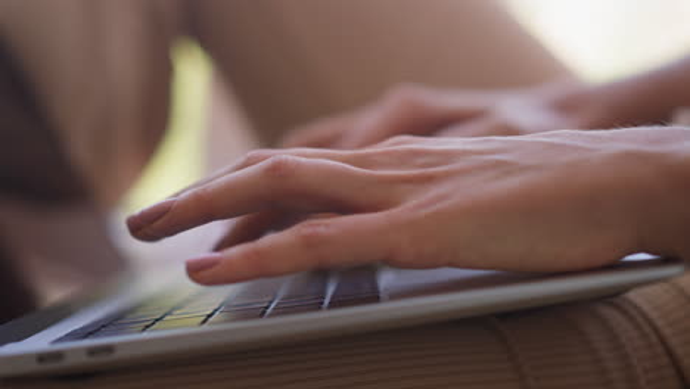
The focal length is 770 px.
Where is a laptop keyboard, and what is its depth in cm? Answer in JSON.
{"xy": [238, 302], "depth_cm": 24.6}
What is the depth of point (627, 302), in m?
0.236
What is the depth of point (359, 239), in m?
0.224
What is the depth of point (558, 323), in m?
0.226
